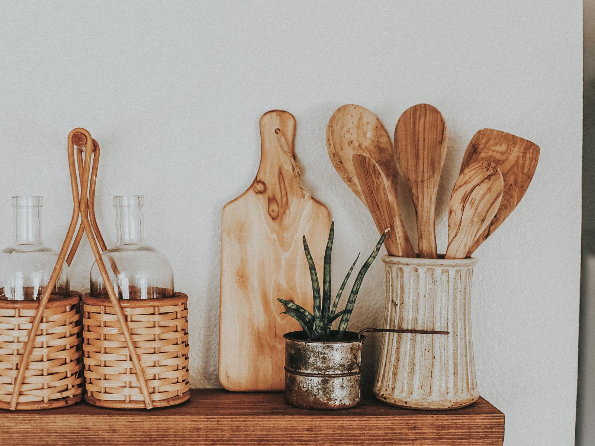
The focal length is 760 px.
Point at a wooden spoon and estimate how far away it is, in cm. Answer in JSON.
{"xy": [422, 166], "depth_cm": 89.4}
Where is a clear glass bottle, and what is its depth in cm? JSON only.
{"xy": [24, 259], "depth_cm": 84.5}
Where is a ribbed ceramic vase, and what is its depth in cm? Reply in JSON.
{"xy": [428, 353], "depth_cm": 83.8}
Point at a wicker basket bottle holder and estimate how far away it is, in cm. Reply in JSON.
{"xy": [109, 327], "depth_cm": 83.0}
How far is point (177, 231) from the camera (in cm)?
93.6
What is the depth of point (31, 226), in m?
0.864
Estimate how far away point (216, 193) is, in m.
0.938
